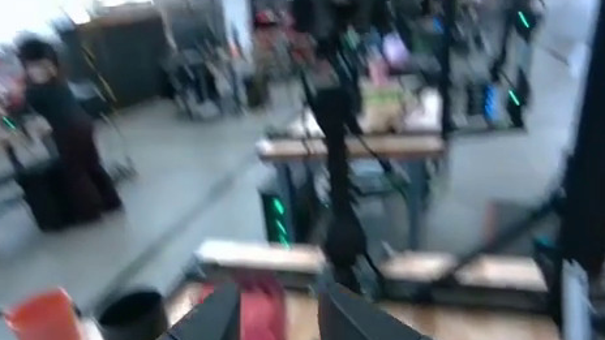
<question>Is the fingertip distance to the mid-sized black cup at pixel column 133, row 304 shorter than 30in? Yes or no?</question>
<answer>yes</answer>
